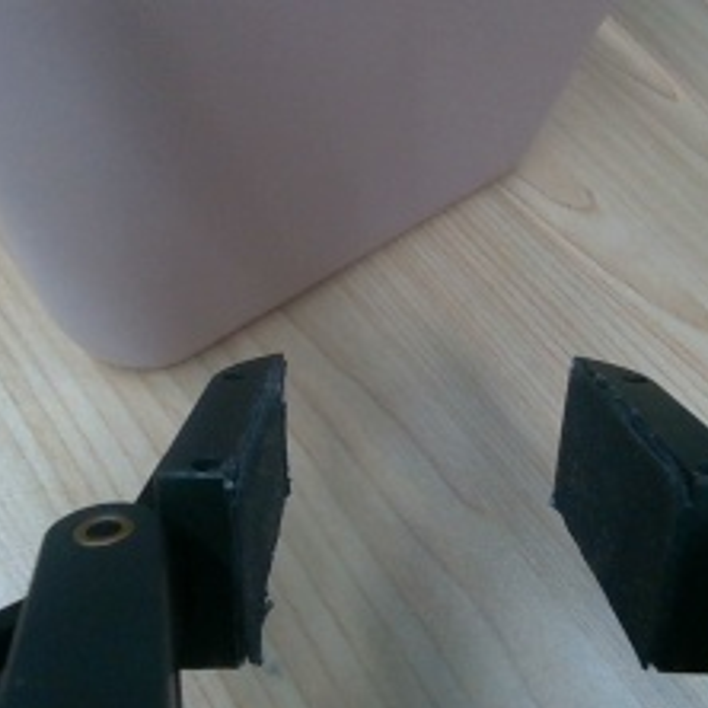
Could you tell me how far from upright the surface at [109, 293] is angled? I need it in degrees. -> 3 deg
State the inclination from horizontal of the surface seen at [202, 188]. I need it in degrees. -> 90 deg
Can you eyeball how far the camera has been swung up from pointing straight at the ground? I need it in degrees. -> 28 deg
